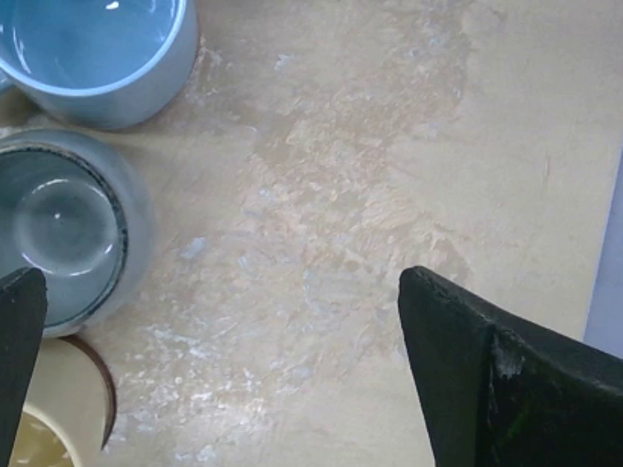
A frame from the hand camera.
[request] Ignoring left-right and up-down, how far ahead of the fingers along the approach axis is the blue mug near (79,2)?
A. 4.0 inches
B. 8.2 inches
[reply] B. 8.2 inches
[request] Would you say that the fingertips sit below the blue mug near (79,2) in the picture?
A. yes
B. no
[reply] A. yes
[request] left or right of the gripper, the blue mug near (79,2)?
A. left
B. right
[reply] A. left
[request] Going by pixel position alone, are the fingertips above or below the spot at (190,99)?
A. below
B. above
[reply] A. below
